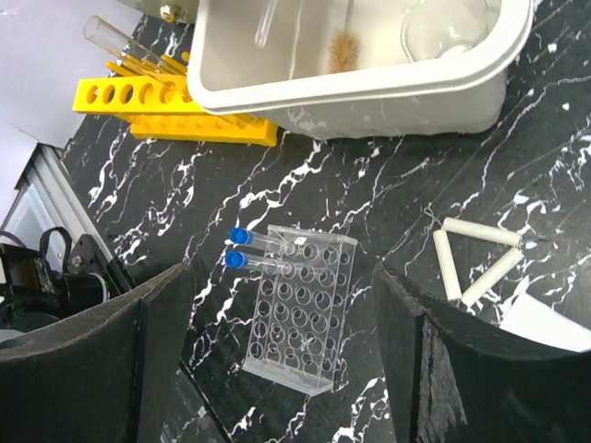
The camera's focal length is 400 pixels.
Where along the depth axis is the brush located at [343, 50], counting from the camera? I need it in mm. A rough figure will do.
Answer:
382 mm
Tell me the sideways offset of the brush located at [343, 50] relative to the end effector. I need it in mm. A rough figure will do.
Answer:
51 mm to the right
